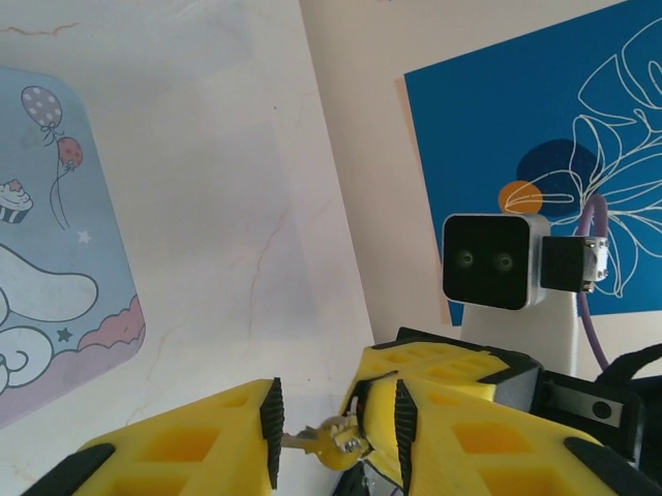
lens-to-spot at pixel column 252, row 268 distance - 410 mm.
estimated depth of the key at column 324, row 444 - 112 mm.
dist the key at column 324, row 444 to the spot at pixel column 252, row 268 - 310 mm.
foreground pick, the spot at pixel column 156, row 30 vs the spot at pixel column 310, row 239 - The spot at pixel column 156, row 30.
the spot at pixel column 482, row 251 distance from viewpoint - 183 mm.
